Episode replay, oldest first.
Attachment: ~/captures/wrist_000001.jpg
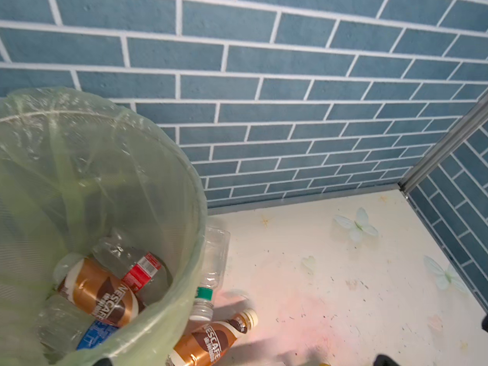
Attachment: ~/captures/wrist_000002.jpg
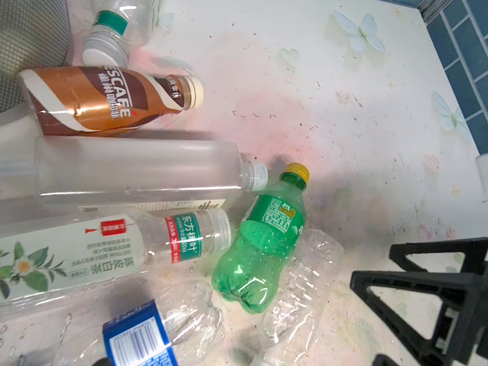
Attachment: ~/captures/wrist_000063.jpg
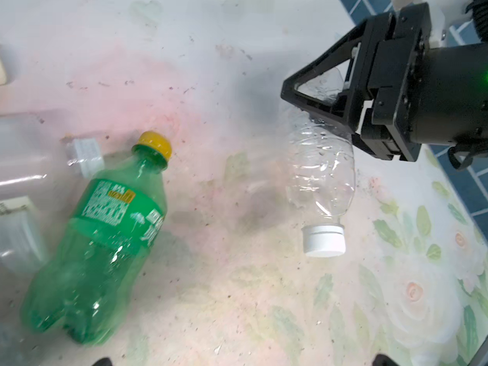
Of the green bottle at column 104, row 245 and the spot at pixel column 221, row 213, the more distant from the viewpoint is the spot at pixel column 221, row 213.
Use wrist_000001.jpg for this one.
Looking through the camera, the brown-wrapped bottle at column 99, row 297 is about three hundred thirty-seven millimetres away.
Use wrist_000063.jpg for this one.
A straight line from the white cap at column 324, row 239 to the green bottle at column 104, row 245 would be one hundred fifty-seven millimetres long.
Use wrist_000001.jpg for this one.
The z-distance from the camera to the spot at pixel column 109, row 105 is three hundred six millimetres.
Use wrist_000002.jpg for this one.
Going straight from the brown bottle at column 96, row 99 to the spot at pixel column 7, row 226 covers one hundred thirty millimetres.
